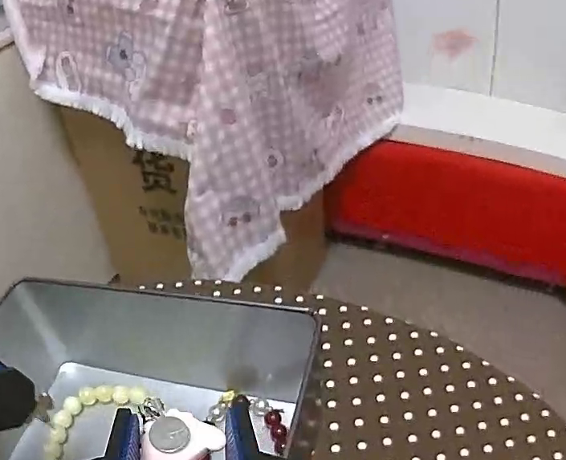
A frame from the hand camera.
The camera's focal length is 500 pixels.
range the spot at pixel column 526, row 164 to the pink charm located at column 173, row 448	115 centimeters.
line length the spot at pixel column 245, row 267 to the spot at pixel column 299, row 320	64 centimeters.
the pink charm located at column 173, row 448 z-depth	11 centimeters.
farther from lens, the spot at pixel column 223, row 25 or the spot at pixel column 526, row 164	The spot at pixel column 526, row 164.
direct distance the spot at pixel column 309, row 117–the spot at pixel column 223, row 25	31 centimeters.
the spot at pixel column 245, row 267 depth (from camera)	82 centimeters.
